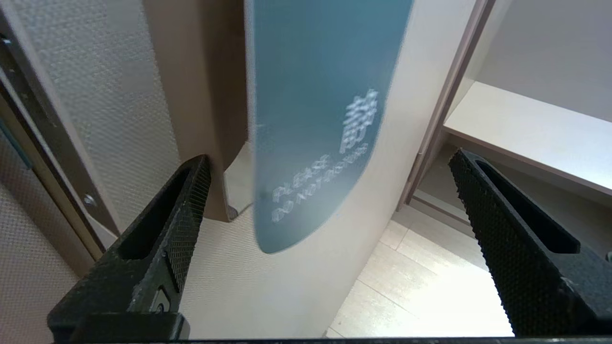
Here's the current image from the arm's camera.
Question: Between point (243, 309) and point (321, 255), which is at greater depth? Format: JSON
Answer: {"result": "point (321, 255)"}

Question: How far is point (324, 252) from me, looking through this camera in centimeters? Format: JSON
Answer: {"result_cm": 54.6}

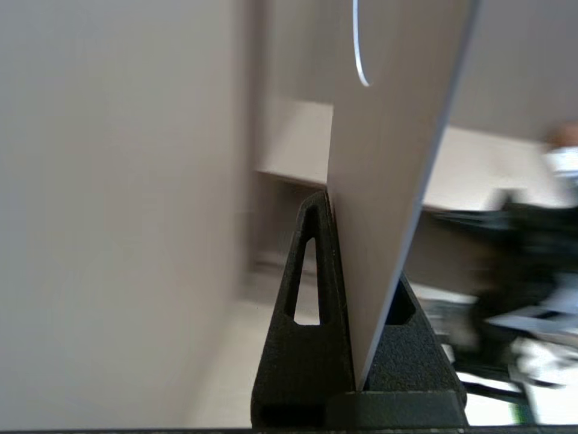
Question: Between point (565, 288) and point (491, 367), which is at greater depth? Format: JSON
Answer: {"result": "point (491, 367)"}

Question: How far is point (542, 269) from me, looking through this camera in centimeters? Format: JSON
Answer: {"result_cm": 36.8}

